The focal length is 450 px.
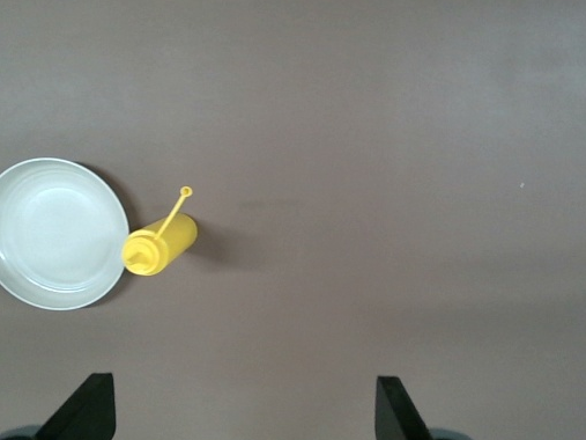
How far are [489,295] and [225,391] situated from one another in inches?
14.80

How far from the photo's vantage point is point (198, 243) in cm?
58.0

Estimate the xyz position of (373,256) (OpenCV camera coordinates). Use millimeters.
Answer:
(104, 47, 581)

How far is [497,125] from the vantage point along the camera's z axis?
21.92 inches

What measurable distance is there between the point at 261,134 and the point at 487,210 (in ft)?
0.984

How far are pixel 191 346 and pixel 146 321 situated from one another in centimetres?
7.0

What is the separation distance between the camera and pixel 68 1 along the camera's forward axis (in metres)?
0.537

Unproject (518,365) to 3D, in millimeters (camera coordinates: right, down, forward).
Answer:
(302, 194, 603)

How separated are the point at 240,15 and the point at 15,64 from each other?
11.44 inches

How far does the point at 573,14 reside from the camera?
1.763 feet

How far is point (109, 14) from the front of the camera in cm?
53.9

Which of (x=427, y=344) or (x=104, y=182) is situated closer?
(x=104, y=182)

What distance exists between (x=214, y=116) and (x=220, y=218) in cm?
12.8

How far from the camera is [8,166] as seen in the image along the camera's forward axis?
22.36 inches

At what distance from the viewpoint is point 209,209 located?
57.3 cm

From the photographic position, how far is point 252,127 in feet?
1.831

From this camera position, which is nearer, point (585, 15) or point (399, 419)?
point (399, 419)

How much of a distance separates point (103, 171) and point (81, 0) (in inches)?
8.24

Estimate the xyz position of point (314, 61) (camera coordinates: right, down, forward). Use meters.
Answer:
(0.026, -0.192, 0.546)

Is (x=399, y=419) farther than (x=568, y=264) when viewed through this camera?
No

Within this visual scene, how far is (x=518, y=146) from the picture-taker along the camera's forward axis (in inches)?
22.05
